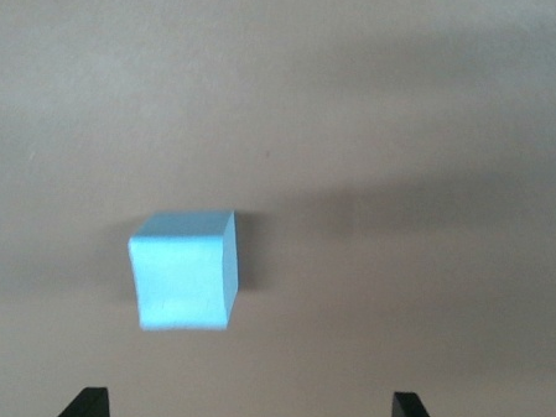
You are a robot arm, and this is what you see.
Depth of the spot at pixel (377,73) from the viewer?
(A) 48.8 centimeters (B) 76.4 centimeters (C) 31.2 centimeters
(C) 31.2 centimeters
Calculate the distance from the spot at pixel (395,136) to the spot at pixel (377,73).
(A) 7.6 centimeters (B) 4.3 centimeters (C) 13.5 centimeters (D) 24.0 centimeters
(B) 4.3 centimeters
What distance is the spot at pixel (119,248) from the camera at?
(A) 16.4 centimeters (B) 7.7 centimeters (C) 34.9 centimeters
(C) 34.9 centimeters
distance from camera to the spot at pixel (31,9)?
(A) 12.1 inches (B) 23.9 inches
(A) 12.1 inches
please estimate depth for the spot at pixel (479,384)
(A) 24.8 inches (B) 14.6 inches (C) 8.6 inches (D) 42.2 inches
(B) 14.6 inches
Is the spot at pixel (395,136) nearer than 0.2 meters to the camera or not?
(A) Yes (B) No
(B) No
